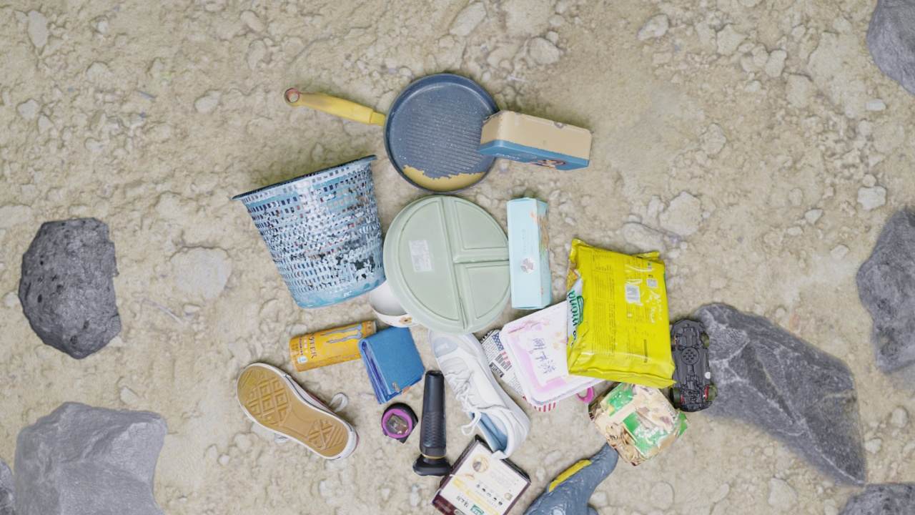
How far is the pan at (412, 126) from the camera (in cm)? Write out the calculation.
Opposite edges: (287, 103), (477, 84)
Physical size parallel to the image plane ≈ 31.0 cm
Size in the image = √((477 − 287)² + (103 − 84)²) = 191 px
Focal length ≈ 660 px
Distance from the camera = focal length × physical size ÷ size in the image = 660 × 31.0 ÷ 191 = 107.1 cm
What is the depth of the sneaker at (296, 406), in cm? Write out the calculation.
Opposite edges: (240, 373), (345, 458)
Physical size parallel to the image plane ≈ 21.8 cm
Size in the image = √((345 − 240)² + (458 − 373)²) = 135 px
Distance from the camera = focal length × physical size ÷ size in the image = 660 × 21.8 ÷ 135 = 106.6 cm
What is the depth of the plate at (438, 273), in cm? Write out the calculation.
Opposite edges: (446, 195), (446, 333)
Physical size parallel to the image plane ≈ 21.6 cm
Size in the image = 333 − 195 = 138 px
Distance from the camera = focal length × physical size ÷ size in the image = 660 × 21.6 ÷ 138 = 103.3 cm
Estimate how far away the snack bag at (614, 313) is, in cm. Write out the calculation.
Opposite edges: (620, 252), (620, 381)
Physical size parallel to the image plane ≈ 19.7 cm
Size in the image = 381 − 252 = 129 px
Distance from the camera = focal length × physical size ÷ size in the image = 660 × 19.7 ÷ 129 = 100.8 cm
